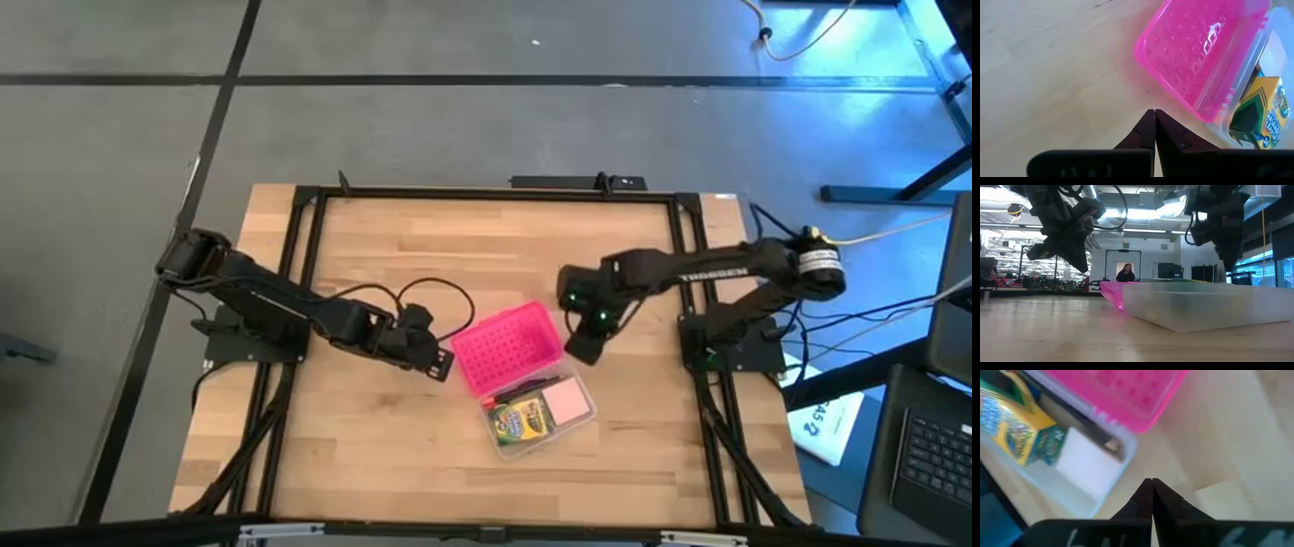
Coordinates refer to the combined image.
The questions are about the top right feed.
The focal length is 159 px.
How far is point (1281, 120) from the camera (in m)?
0.22
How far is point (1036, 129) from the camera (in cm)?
13.7
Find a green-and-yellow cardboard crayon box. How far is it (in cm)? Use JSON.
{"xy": [1259, 115], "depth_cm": 19.5}
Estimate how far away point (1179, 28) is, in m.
0.19
